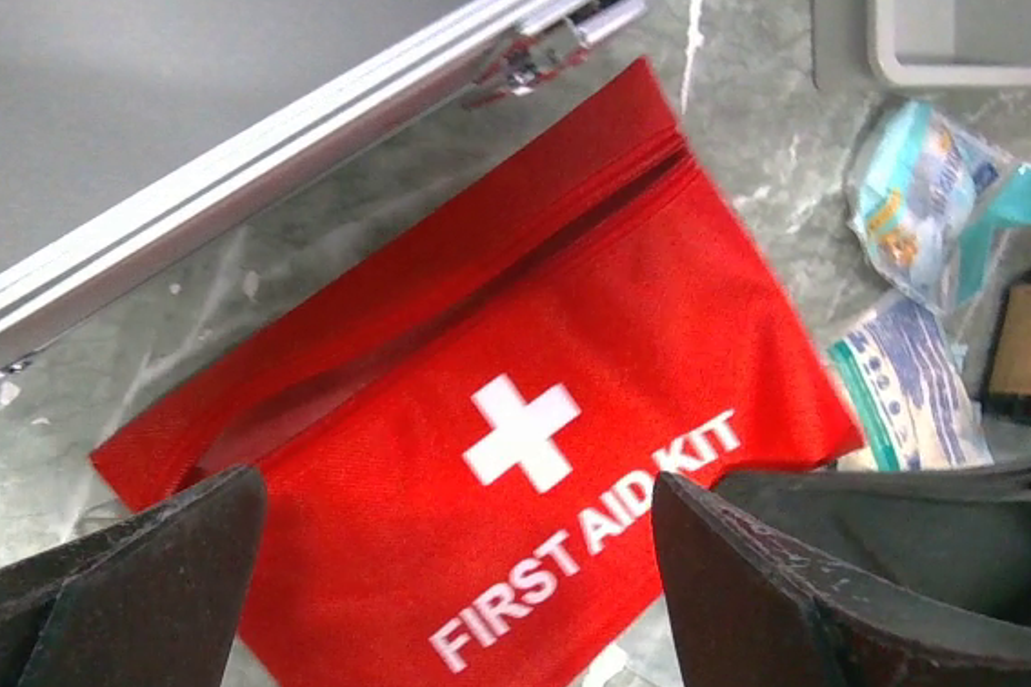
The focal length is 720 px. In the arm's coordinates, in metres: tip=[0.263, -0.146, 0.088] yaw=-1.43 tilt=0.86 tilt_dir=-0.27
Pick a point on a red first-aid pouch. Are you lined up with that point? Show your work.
Red first-aid pouch: pixel (459, 420)
Where the gripper would land if lowered vertically: (411, 454)
Offset right in the picture ≈ 0.013 m
Offset up in the picture ≈ 0.008 m
Picture right, in the arm's axes = (cos(yaw), sin(yaw)) = (cos(-1.43), sin(-1.43)) = (0.140, -0.990)
Picture up, in the arm's axes = (-sin(yaw), cos(yaw)) = (0.990, 0.140)
Move = offset right × picture right + offset up × picture up = 0.013 × (0.140, -0.990) + 0.008 × (0.990, 0.140) = (0.010, -0.012) m
New position = tip + move = (0.263, -0.146) + (0.010, -0.012) = (0.273, -0.158) m
Distance to move = √(0.010² + (-0.012)²) = 0.016 m
Lined up (within 0.02 m)? 0.016 < 0.02, so yes
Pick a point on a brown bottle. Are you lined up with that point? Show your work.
Brown bottle: pixel (1028, 362)
Where the gripper would land if lowered vertically: (411, 454)
Offset right in the picture ≈ 0.277 m
Offset up in the picture ≈ 0.019 m
Picture right, in the arm's axes = (cos(yaw), sin(yaw)) = (cos(-1.43), sin(-1.43)) = (0.140, -0.990)
Picture up, in the arm's axes = (-sin(yaw), cos(yaw)) = (0.990, 0.140)
Move = offset right × picture right + offset up × picture up = 0.277 × (0.140, -0.990) + 0.019 × (0.990, 0.140) = (0.058, -0.272) m
New position = tip + move = (0.263, -0.146) + (0.058, -0.272) = (0.321, -0.418) m
Distance to move = √(0.058² + (-0.272)²) = 0.278 m
Lined up (within 0.02 m)? 0.278 ≥ 0.02, so no
